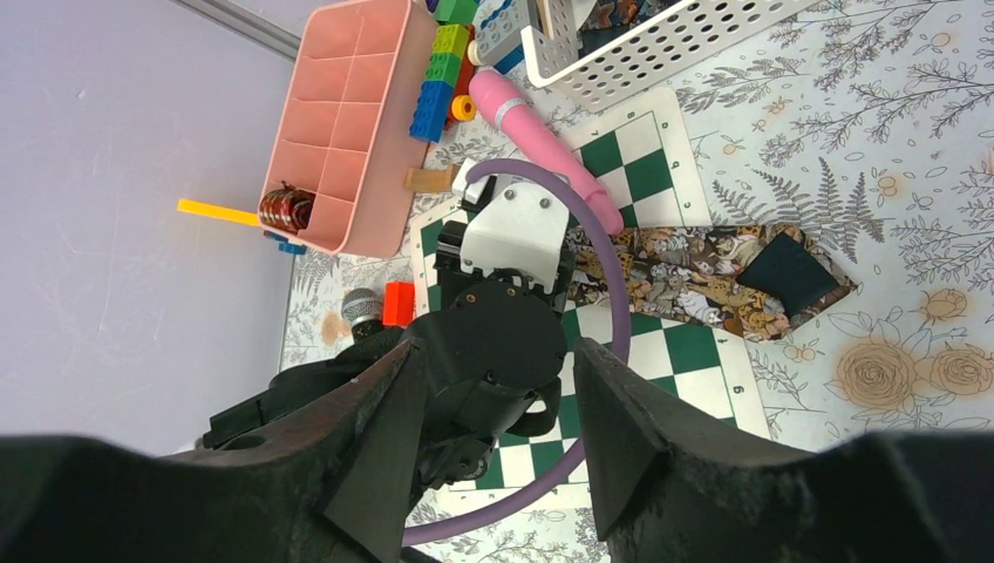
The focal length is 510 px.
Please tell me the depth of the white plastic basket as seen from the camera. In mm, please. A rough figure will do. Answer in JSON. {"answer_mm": 377}
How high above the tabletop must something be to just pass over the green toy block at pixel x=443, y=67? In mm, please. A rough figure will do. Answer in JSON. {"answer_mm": 49}
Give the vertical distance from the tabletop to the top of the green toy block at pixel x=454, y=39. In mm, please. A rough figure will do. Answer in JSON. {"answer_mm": 47}
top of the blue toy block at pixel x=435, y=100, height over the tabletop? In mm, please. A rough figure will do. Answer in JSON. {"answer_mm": 51}
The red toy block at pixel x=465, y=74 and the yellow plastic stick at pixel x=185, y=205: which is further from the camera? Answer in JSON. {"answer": "yellow plastic stick"}
